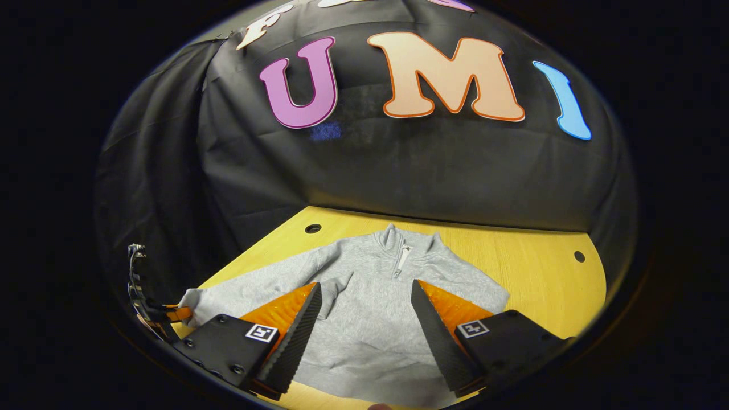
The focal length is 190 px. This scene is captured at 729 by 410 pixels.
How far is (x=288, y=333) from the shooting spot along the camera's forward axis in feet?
0.227

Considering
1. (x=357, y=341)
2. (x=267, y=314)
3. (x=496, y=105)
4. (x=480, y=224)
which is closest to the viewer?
(x=267, y=314)

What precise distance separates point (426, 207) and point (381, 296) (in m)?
0.323

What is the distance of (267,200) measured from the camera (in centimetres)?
63.8

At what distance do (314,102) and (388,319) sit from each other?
59.0 centimetres

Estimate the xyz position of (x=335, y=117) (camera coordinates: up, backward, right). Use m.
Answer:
(0.289, -0.441, -0.083)

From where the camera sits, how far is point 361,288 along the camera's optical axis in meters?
0.340

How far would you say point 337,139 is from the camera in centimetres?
48.3

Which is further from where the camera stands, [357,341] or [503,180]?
[503,180]

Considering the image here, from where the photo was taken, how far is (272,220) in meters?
0.696

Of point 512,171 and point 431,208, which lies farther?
point 431,208

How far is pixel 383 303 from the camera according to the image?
0.298 m

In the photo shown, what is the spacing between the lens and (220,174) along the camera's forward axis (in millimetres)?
552

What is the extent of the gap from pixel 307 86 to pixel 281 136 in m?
0.205

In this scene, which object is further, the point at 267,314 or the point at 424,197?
the point at 424,197

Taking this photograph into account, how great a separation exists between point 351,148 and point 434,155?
227mm

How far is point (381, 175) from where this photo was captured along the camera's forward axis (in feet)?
1.685

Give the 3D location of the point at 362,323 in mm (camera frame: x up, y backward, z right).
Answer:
(-221, -257, -5)

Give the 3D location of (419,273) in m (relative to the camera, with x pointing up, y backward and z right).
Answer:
(-0.152, -0.355, 0.114)

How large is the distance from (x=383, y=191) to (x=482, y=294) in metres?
0.412

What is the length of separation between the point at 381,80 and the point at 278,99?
0.306m

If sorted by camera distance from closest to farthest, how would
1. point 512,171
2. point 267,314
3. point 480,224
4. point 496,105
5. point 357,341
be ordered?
point 267,314
point 357,341
point 496,105
point 512,171
point 480,224

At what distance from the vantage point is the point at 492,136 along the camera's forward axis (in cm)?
34.2
